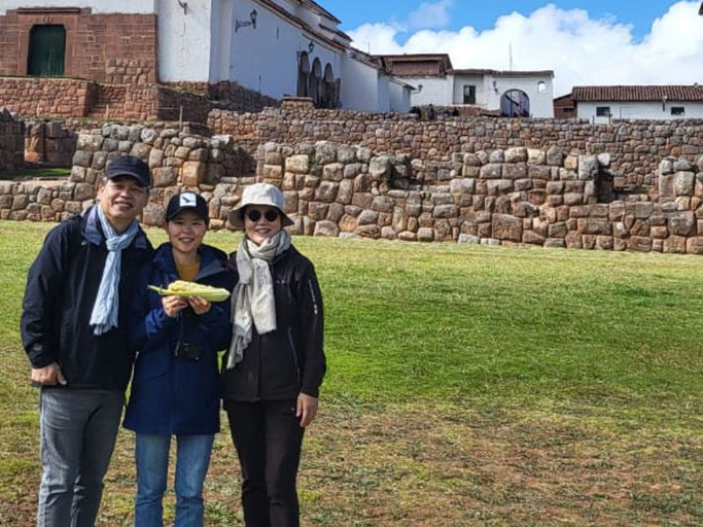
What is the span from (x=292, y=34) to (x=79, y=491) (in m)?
38.8

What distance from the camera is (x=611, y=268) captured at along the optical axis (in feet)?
39.0

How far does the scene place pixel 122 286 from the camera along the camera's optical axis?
3.07 m

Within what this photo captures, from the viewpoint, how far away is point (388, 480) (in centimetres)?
402

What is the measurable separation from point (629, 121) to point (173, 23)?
17512 mm

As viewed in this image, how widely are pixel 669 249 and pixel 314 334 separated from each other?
1288 centimetres

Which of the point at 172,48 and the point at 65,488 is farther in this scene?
the point at 172,48

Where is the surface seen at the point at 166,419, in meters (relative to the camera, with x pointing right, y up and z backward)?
(-0.65, -0.54, -2.99)

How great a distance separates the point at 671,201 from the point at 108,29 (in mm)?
25085

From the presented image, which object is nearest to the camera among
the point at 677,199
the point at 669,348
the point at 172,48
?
the point at 669,348

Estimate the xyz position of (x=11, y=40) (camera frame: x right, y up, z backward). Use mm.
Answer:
(-13720, 8996, -33725)

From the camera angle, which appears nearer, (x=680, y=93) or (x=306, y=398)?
(x=306, y=398)

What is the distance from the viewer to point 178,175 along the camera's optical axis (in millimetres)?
16412

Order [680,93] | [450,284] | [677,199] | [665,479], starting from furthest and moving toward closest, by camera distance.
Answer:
[680,93]
[677,199]
[450,284]
[665,479]

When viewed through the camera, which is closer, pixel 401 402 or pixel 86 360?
pixel 86 360

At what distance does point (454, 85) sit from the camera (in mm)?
63999

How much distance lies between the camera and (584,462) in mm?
4360

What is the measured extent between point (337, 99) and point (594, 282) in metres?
38.2

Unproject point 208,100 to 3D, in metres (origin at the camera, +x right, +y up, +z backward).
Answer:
(-5.35, 6.10, -31.55)

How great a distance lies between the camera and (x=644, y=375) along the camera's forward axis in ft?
20.4

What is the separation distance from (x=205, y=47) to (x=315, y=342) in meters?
31.3

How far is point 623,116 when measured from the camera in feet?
210

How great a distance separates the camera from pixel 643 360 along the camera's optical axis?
21.8ft
